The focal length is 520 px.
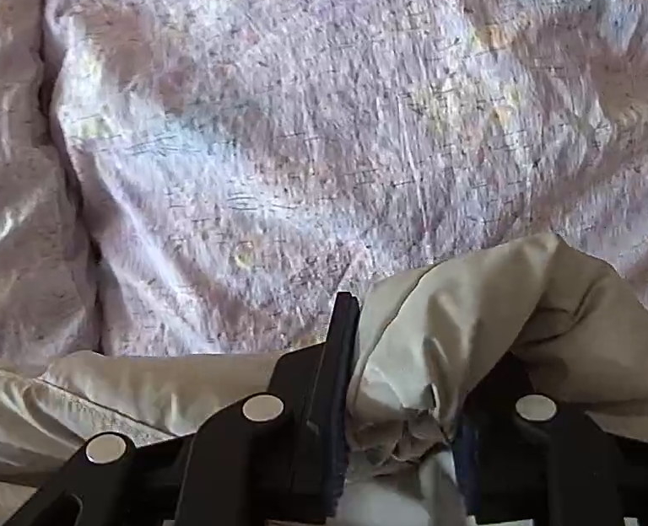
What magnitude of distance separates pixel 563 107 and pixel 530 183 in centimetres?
4.5

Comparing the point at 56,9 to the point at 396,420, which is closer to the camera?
the point at 396,420

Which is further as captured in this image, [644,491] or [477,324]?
[477,324]

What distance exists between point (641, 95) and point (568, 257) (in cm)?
23.7

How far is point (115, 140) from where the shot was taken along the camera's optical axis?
0.287 m

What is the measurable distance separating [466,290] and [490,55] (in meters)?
0.198

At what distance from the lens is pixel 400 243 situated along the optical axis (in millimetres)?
273

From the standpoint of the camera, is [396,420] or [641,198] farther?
[641,198]

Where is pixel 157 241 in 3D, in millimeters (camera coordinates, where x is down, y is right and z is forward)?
(-10, -100, 301)

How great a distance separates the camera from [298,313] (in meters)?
0.306

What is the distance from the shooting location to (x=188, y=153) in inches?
10.92

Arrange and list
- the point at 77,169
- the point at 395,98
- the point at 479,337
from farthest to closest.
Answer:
the point at 77,169 → the point at 395,98 → the point at 479,337

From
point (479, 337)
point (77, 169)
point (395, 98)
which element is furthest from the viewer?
point (77, 169)

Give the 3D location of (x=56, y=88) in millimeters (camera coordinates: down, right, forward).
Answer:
(-108, -184, 304)

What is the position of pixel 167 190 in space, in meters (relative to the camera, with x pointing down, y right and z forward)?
(-0.040, -0.093, 0.296)

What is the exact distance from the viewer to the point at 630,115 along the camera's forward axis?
251 mm

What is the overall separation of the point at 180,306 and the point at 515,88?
227mm

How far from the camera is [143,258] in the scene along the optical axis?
1.031 ft

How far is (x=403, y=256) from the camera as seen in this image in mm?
277

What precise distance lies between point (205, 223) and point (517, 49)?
19.7 centimetres

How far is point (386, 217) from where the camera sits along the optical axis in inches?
10.55

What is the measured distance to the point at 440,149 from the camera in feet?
0.848

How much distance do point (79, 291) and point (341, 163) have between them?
20.1 centimetres
